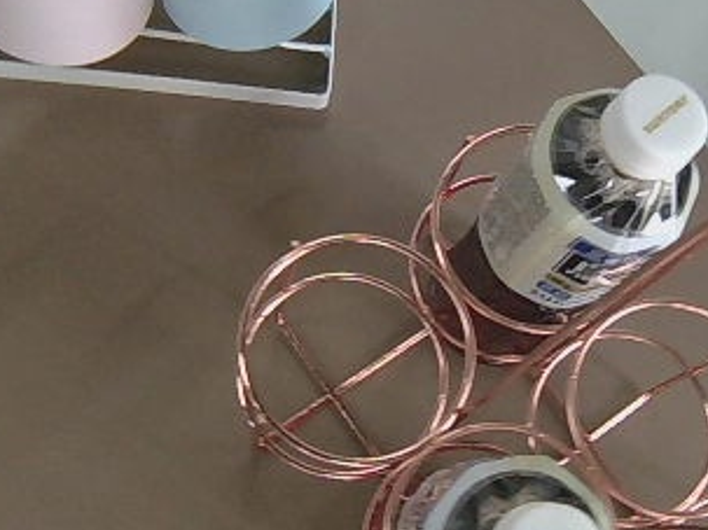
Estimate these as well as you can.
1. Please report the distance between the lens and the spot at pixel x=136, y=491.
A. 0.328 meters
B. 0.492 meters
B
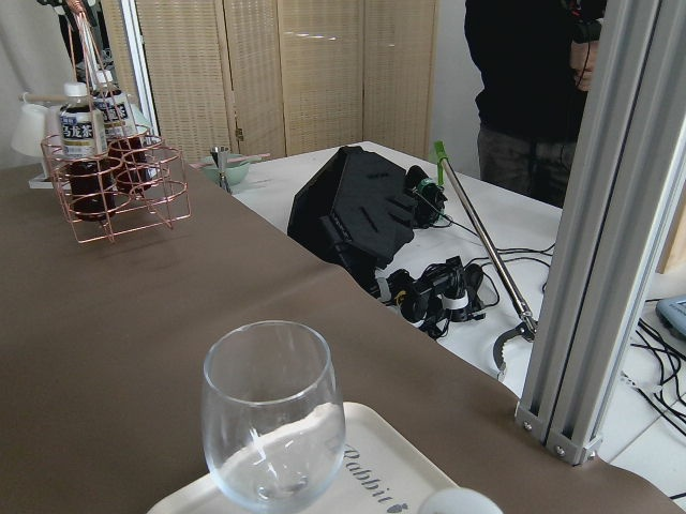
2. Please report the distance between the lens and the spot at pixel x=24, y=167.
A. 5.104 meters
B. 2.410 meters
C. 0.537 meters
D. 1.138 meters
D
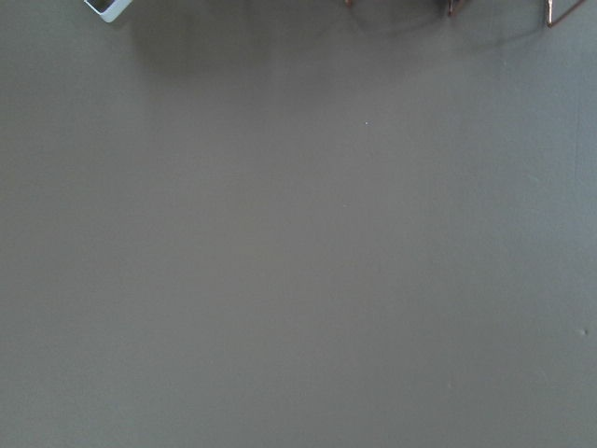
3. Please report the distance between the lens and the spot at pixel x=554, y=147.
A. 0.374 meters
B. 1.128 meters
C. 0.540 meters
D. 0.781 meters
A
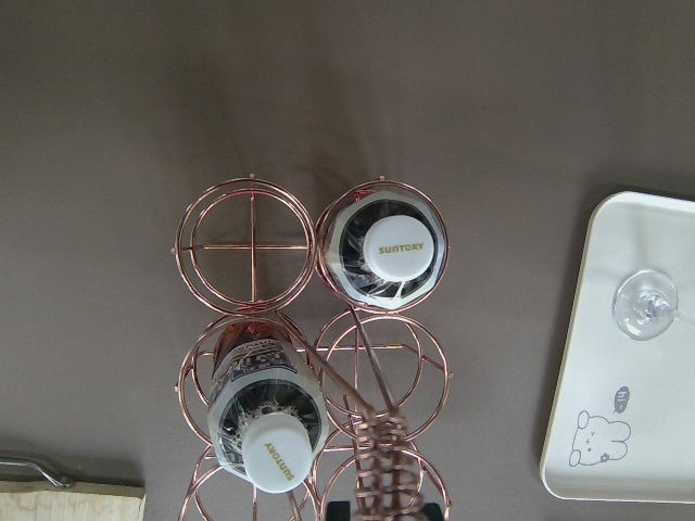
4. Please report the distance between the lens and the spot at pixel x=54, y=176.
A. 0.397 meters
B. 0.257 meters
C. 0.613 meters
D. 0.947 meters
A
